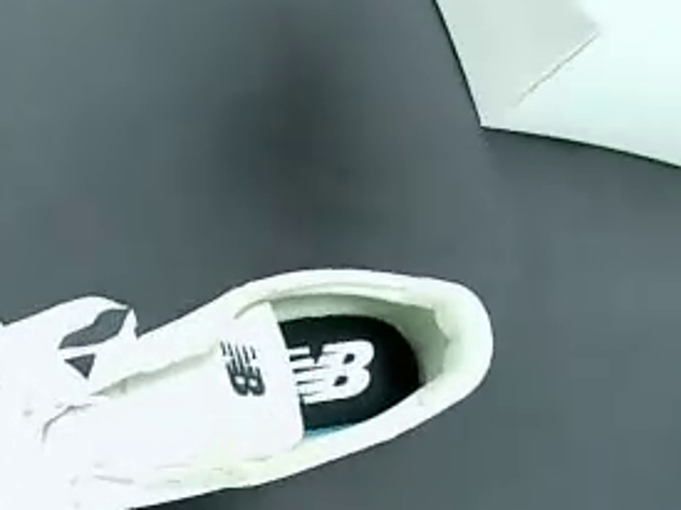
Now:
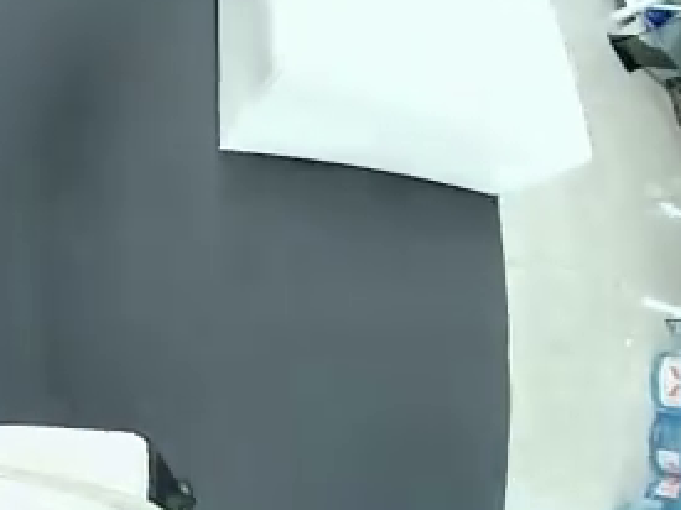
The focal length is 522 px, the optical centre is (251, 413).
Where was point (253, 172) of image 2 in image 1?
[514, 154]
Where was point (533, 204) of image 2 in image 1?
hidden
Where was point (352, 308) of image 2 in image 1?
[626, 306]
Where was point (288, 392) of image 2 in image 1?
[586, 409]
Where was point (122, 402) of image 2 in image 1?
[427, 443]
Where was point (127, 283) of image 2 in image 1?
hidden
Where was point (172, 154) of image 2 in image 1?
[429, 134]
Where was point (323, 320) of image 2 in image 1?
[605, 322]
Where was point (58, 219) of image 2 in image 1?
[316, 213]
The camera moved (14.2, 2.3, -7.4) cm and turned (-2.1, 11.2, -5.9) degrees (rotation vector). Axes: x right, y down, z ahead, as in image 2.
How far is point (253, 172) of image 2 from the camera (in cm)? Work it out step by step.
In image 1: (514, 154)
Lens distortion: too large to triangulate
Depth by eye ≈ 40.3 cm
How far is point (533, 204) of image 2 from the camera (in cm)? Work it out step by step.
In image 1: hidden, so can't triangulate
Depth by eye ≈ 152.5 cm
